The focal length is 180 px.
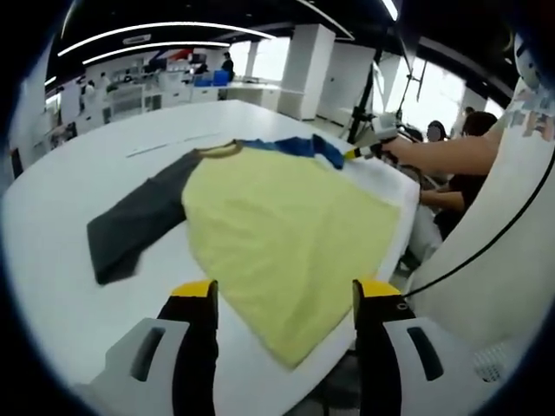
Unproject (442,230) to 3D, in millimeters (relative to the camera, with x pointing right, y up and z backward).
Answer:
(740, -112, -624)

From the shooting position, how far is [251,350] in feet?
0.432

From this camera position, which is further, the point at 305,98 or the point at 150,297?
the point at 305,98

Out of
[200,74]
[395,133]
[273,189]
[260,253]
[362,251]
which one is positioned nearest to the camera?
[260,253]

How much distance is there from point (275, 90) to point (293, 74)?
1387 millimetres

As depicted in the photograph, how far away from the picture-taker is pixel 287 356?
0.430 feet

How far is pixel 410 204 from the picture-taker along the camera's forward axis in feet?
1.333

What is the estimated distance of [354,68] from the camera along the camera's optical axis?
342.7 cm

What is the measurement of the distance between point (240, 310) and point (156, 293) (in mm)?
98

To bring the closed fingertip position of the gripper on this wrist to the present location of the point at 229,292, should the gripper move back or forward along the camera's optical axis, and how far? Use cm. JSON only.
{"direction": "forward", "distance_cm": 5.0}

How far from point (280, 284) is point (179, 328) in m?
0.147

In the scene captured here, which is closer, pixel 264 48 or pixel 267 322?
pixel 267 322

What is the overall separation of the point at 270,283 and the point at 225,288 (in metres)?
0.049

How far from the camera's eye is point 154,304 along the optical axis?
0.457ft

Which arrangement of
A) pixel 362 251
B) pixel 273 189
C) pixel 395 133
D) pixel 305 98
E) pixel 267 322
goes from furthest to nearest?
pixel 305 98, pixel 395 133, pixel 273 189, pixel 362 251, pixel 267 322

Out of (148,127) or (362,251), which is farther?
(148,127)

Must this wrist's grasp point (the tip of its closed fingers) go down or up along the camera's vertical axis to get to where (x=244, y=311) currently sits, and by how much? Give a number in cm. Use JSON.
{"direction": "down", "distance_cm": 5.6}

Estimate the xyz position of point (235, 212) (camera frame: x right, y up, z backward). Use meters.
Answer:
(-0.073, -0.009, -0.267)

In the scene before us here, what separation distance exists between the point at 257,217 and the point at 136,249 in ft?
0.601

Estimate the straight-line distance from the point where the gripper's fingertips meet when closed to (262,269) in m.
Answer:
0.088

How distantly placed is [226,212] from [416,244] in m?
0.820

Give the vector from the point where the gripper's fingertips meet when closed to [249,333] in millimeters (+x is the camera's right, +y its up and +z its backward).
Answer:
(-32, -72, -21)

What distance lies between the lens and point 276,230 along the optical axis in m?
0.256

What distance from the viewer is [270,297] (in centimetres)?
17.9

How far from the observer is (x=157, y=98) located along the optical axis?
1.581 m

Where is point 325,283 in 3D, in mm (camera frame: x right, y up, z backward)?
(49, -93, -204)

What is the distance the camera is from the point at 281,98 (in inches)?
153.49
